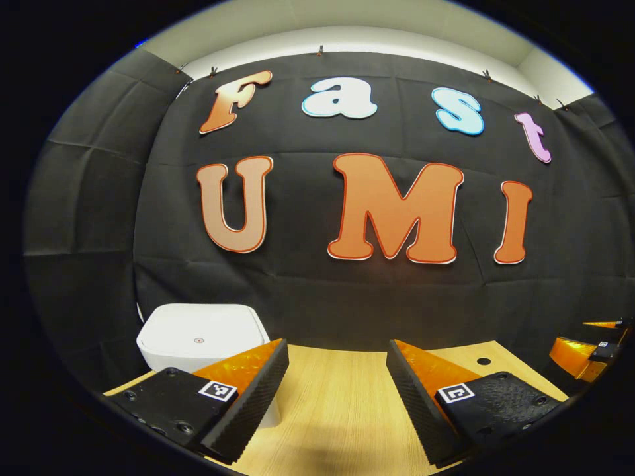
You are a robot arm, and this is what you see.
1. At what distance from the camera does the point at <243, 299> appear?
27 in or so.
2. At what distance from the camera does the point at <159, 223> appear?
26 in or so.
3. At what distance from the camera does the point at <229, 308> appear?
16 in or so.
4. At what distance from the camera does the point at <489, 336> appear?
20 in or so.
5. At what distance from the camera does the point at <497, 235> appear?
18 in or so.
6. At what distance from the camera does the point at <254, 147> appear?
24 in or so.
